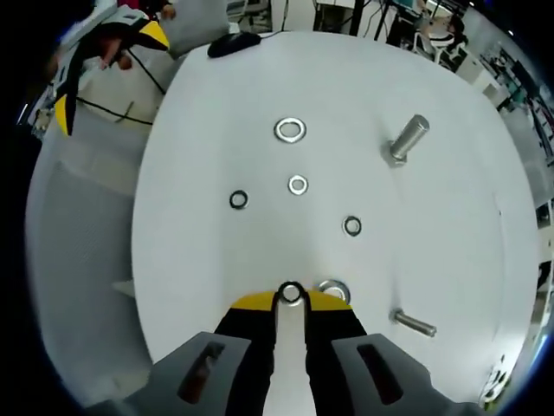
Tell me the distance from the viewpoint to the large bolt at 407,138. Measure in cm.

13 centimetres.

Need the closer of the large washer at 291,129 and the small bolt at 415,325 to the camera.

The small bolt.

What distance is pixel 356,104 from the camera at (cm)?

20 centimetres.

